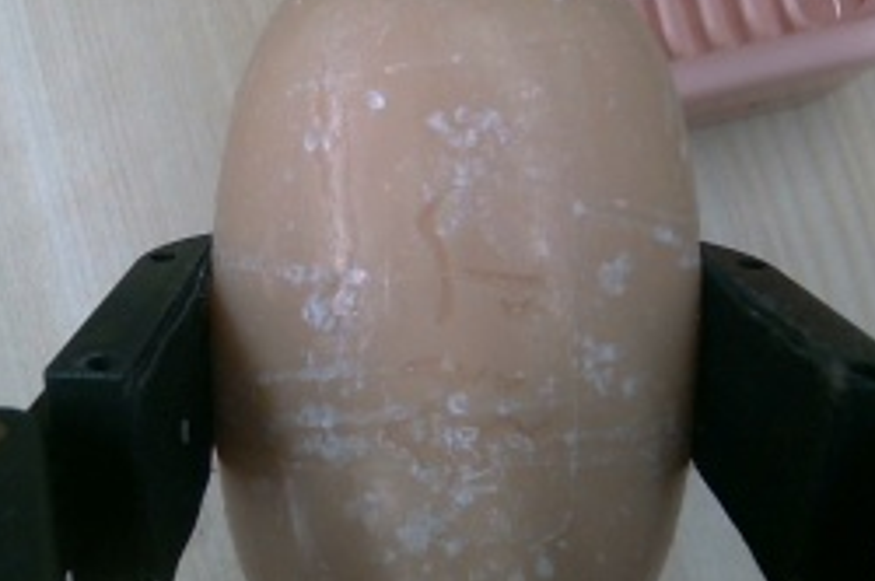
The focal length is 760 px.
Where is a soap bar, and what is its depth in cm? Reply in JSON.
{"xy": [456, 264], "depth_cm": 6.8}
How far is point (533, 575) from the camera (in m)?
0.069
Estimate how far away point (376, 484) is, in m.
0.069
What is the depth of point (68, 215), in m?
0.167
